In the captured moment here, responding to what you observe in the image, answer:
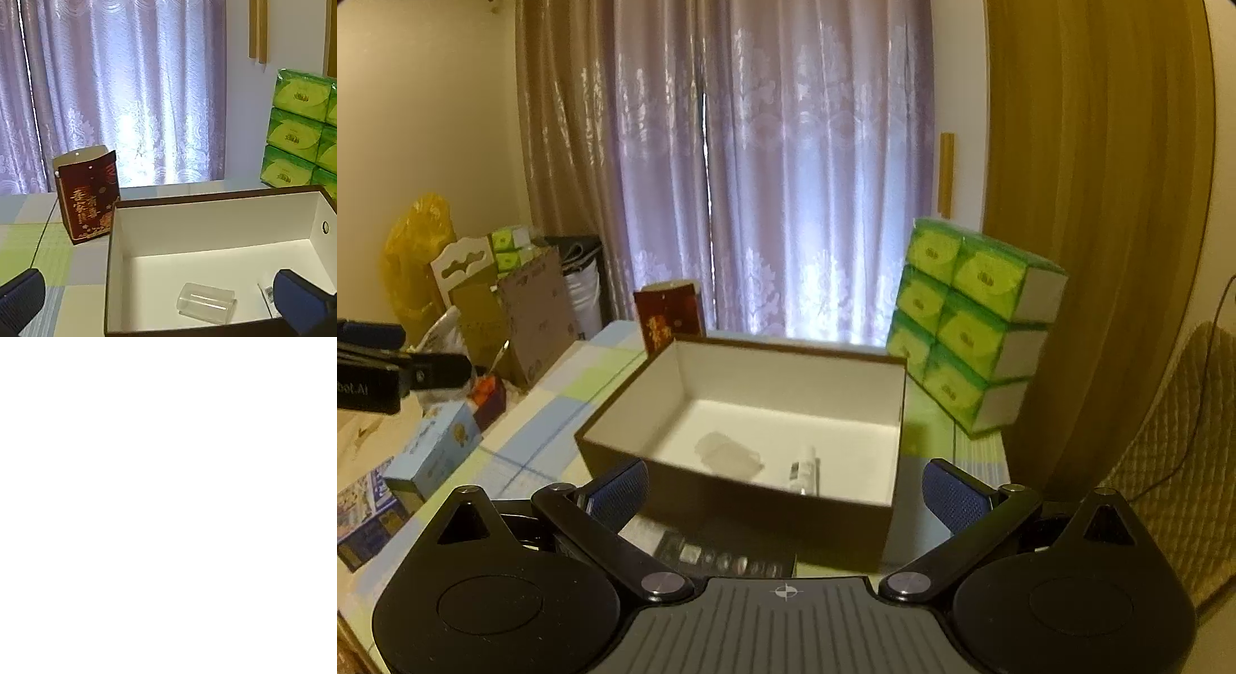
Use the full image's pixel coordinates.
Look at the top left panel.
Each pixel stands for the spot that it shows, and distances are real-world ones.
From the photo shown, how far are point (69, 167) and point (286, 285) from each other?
46.8 cm

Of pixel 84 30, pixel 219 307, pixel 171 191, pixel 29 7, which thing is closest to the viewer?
pixel 219 307

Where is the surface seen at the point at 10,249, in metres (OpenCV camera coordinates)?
(-0.294, 0.149, 0.617)

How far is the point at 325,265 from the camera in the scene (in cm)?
54.5

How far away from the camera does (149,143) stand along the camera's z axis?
5.396 feet

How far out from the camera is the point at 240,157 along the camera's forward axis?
145.1 centimetres

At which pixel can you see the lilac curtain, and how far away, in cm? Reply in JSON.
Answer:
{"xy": [114, 35], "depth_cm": 141.7}

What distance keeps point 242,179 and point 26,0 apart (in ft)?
3.646

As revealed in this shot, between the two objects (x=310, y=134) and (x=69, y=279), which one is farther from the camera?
(x=310, y=134)

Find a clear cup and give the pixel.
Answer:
(207, 300)

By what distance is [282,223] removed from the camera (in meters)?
0.587

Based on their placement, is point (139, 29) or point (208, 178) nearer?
point (139, 29)

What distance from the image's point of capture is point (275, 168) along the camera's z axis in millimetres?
747

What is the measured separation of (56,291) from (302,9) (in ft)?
2.602

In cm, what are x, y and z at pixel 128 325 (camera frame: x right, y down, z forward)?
(-5.5, 22.0, 47.2)

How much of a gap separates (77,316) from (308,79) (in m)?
0.584

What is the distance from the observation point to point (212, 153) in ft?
5.462

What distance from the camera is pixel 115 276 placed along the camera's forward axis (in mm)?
466

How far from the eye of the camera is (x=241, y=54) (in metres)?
1.267
